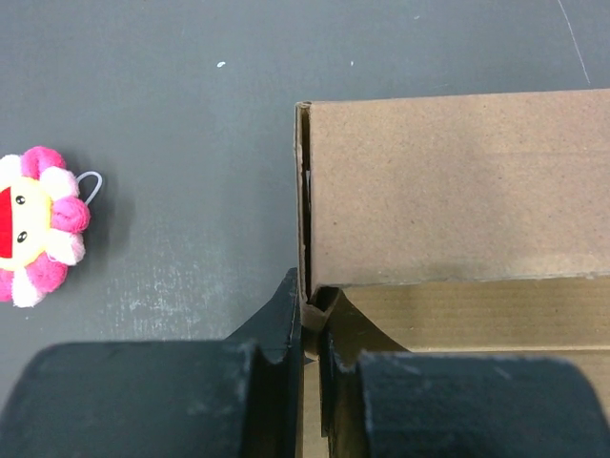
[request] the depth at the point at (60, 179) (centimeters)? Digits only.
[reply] 15.5
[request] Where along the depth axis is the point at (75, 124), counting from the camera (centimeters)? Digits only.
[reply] 17.9
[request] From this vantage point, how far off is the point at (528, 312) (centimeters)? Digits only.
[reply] 15.8
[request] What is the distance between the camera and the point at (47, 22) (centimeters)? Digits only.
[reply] 18.4
